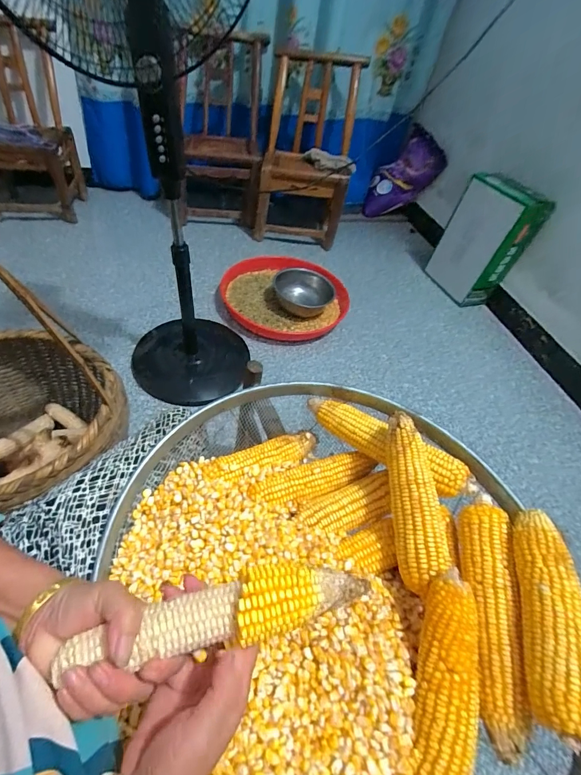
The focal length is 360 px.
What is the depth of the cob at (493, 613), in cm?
39.0
